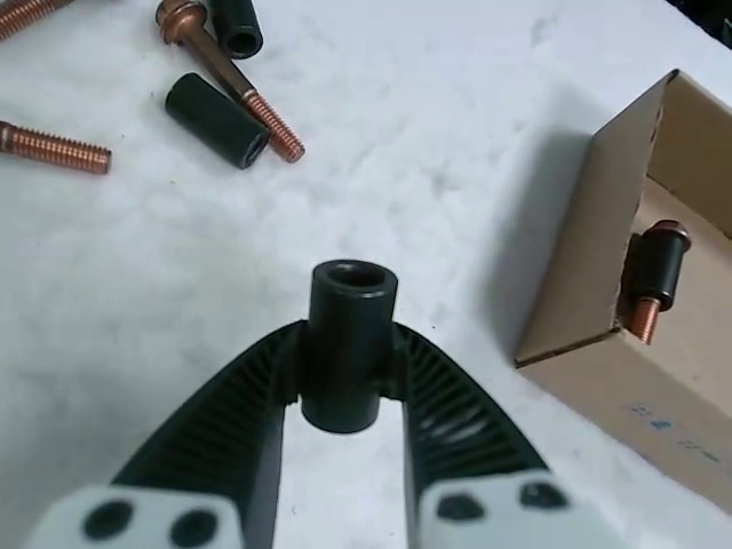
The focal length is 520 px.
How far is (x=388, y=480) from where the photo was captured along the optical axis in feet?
0.533

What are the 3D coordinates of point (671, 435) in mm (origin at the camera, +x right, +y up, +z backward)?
(104, -56, -174)

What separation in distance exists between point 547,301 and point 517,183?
0.198 ft

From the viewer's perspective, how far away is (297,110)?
215 mm

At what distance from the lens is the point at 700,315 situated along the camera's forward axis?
0.236 metres

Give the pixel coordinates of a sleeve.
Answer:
(349, 300)

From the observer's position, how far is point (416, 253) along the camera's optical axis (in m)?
0.200

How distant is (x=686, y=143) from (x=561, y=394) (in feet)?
0.458

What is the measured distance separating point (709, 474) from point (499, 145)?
0.152m

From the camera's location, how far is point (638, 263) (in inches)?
8.90

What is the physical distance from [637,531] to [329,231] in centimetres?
15.1

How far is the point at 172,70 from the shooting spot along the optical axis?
20.3 cm

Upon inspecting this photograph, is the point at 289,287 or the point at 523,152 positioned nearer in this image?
the point at 289,287

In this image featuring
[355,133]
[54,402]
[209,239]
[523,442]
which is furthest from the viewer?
[355,133]

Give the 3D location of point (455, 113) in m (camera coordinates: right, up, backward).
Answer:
(0.043, 0.070, -0.240)

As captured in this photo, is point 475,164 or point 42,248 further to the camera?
point 475,164

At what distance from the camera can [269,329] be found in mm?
170

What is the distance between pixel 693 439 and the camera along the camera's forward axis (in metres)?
0.169
